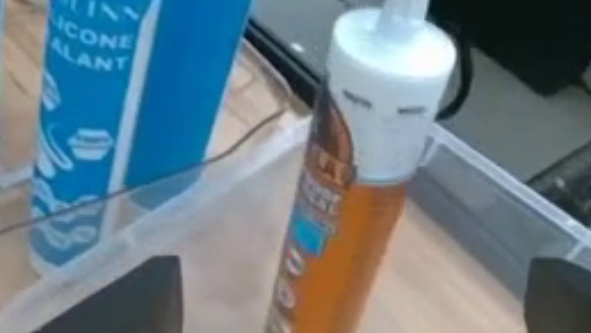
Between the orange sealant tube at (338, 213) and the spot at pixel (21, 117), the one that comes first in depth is the orange sealant tube at (338, 213).
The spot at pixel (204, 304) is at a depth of 445 millimeters.
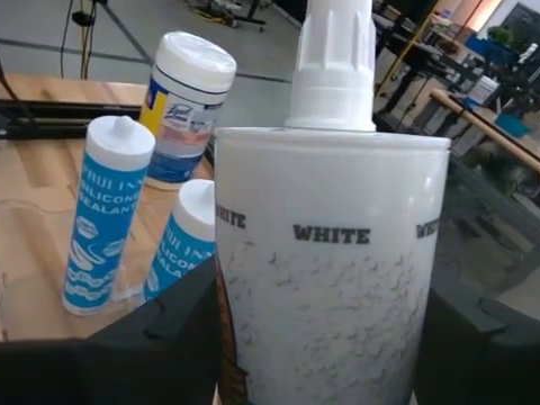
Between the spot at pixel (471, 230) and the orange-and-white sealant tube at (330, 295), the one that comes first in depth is the orange-and-white sealant tube at (330, 295).
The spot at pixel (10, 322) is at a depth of 347 millimeters.
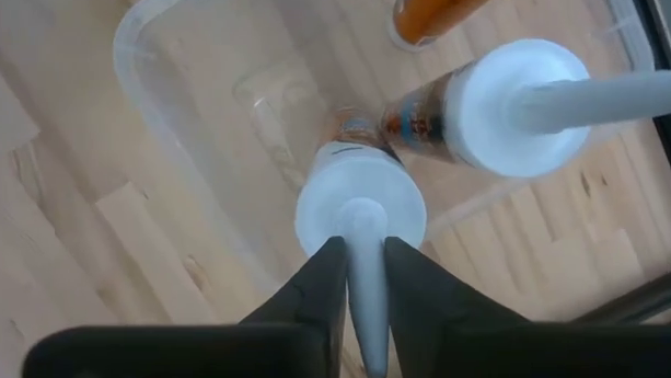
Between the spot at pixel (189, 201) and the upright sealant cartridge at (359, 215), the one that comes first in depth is the upright sealant cartridge at (359, 215).
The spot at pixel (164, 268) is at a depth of 356 millimeters.
